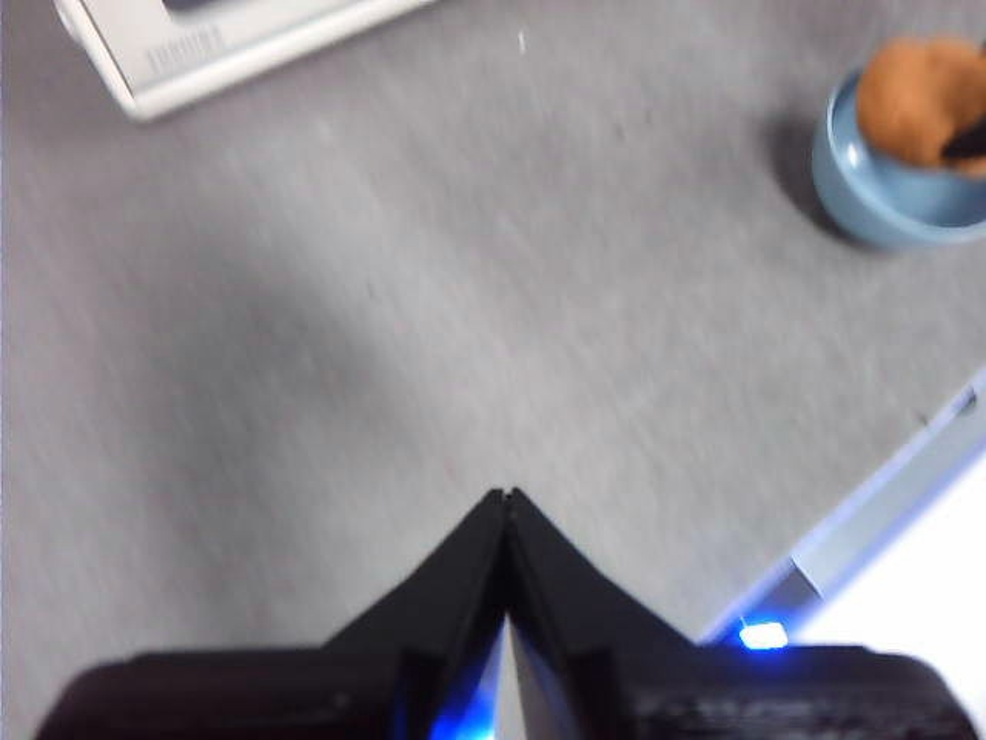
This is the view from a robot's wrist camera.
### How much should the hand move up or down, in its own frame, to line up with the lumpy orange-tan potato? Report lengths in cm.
8.2 centimetres up

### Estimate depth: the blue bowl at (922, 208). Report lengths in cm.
44.5 centimetres

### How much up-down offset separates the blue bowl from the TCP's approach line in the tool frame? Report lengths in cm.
1.1 centimetres up

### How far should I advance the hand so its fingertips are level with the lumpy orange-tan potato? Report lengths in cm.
32.3 centimetres

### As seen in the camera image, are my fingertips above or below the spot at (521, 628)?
above

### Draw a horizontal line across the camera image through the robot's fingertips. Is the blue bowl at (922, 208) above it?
yes

